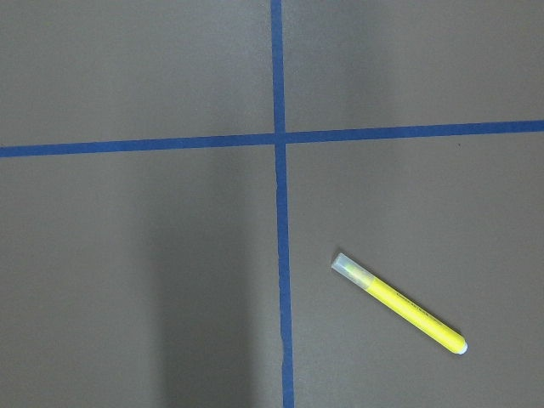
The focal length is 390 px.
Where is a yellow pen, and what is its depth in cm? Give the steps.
Position in the image: (399, 304)
Edges: (336, 259), (466, 350)
Apparent span = sqrt((466 - 336)^2 + (350 - 259)^2) = 159 px
True span ≈ 13.6 cm
Distance = focal length * true span / apparent span = 390 * 13.6 / 159 = 33.4 cm
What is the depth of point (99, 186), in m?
0.371
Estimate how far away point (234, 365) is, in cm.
35.9
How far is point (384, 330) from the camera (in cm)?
35.2
